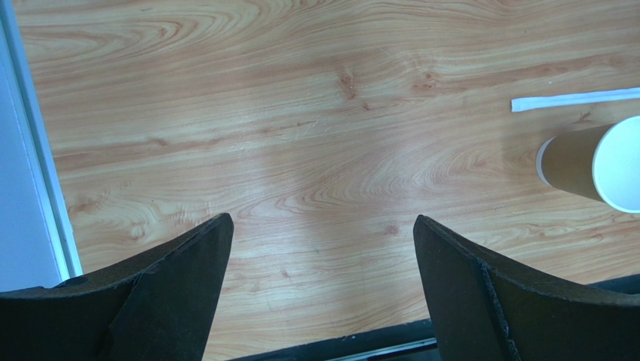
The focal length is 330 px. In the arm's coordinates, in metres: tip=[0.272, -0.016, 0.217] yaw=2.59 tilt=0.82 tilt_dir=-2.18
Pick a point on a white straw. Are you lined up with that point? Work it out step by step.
White straw: at (523, 104)
Where the gripper would land if it went straight down: (312, 187)
Offset right in the image ~ 0.241 m
Offset up in the image ~ 0.098 m
Image right, in the arm's axes = (cos(yaw), sin(yaw)) = (cos(2.59), sin(2.59)) = (-0.852, 0.524)
Image up, in the arm's axes = (-sin(yaw), cos(yaw)) = (-0.524, -0.852)
Move = offset right * image right + offset up * image up = 0.241 * (-0.852, 0.524) + 0.098 * (-0.524, -0.852) = (-0.257, 0.043) m
Goal = tip + move = (0.272, -0.016) + (-0.257, 0.043) = (0.015, 0.027) m
Distance to move = sqrt((-0.257)**2 + 0.043**2) = 0.261 m
Lined up (within 0.02 m)? 0.261 >= 0.02, so no
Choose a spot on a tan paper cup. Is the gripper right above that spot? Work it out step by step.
Tan paper cup: at (587, 162)
Where the gripper would land if it went straight down: (312, 187)
Offset right in the image ~ 0.251 m
Offset up in the image ~ 0.032 m
Image right, in the arm's axes = (cos(yaw), sin(yaw)) = (cos(2.59), sin(2.59)) = (-0.852, 0.524)
Image up, in the arm's axes = (-sin(yaw), cos(yaw)) = (-0.524, -0.852)
Move = offset right * image right + offset up * image up = 0.251 * (-0.852, 0.524) + 0.032 * (-0.524, -0.852) = (-0.231, 0.104) m
Goal = tip + move = (0.272, -0.016) + (-0.231, 0.104) = (0.041, 0.088) m
Distance to move = sqrt((-0.231)**2 + 0.104**2) = 0.253 m
Lined up (within 0.02 m)? 0.253 >= 0.02, so no
